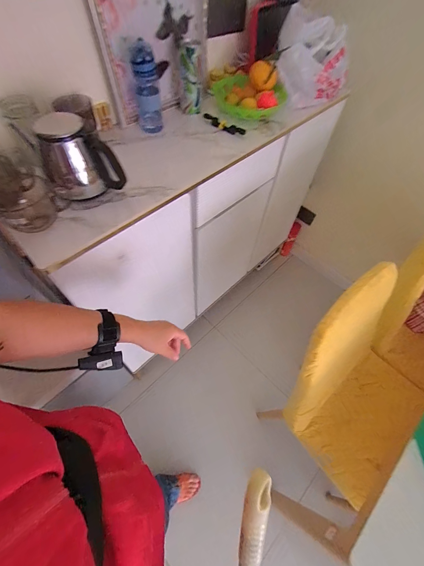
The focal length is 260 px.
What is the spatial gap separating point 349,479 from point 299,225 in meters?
1.185

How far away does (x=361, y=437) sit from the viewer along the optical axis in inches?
32.61

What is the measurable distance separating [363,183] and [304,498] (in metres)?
1.575

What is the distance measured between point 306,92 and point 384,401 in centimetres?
104.1

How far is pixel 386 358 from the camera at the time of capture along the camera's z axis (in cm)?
94.3

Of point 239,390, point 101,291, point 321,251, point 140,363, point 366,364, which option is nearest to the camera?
point 101,291

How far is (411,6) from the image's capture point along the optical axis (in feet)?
3.220

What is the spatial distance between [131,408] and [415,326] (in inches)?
51.25

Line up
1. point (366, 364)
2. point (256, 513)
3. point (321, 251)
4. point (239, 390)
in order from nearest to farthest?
point (256, 513), point (366, 364), point (239, 390), point (321, 251)

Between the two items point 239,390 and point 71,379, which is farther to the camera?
point 239,390

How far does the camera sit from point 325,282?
1.745 m

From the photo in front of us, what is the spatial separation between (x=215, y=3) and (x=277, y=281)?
130.8cm

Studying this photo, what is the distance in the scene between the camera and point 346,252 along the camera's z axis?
1653mm

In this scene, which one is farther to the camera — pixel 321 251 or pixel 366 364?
pixel 321 251

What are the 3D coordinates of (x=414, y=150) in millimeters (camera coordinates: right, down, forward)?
(1004, -654, 1282)

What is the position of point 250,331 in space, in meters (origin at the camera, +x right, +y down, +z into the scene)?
(0.222, 0.283, 1.496)

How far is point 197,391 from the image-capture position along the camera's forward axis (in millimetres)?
1348

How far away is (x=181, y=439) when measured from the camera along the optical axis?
1283 millimetres

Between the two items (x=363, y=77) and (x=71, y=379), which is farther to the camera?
(x=363, y=77)

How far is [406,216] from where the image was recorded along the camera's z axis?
1.441m

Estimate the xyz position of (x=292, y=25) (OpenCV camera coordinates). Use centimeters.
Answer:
(22.9, -73.0, 73.5)

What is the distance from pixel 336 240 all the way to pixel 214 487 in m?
1.526

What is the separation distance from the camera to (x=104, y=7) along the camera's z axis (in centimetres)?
53.3
